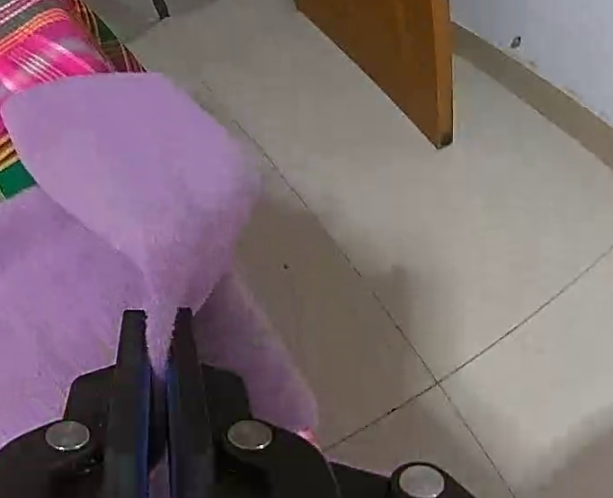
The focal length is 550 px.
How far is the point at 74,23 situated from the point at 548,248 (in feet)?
3.003

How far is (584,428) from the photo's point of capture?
0.778m

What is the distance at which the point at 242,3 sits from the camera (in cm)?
174.9

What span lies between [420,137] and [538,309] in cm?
48.8

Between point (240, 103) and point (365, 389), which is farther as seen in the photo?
point (240, 103)

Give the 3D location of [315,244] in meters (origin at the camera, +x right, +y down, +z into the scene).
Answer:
(0.017, -0.009, 1.093)

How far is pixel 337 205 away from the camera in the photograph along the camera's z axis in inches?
45.02

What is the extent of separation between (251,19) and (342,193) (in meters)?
0.837

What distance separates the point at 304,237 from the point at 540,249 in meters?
0.472

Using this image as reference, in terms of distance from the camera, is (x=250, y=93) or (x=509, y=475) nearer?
(x=509, y=475)

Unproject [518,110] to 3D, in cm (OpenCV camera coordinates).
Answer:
(51.1, -30.0, 120.2)

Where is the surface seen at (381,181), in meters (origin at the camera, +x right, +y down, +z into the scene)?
(0.162, -0.139, 1.162)

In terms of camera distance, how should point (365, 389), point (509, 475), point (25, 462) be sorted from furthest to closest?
point (365, 389) → point (509, 475) → point (25, 462)

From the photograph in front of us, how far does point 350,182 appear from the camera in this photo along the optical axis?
1.173m

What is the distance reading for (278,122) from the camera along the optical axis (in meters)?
1.332

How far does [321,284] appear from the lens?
3.394ft

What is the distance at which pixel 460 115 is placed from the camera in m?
1.230

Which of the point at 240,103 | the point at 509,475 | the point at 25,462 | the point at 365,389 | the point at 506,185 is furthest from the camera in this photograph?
the point at 240,103

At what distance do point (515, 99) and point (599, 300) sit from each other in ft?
1.797

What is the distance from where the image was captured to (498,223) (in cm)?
104.1

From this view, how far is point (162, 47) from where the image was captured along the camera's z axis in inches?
65.42

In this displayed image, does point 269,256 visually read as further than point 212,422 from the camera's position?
Yes

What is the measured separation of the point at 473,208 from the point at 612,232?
299mm
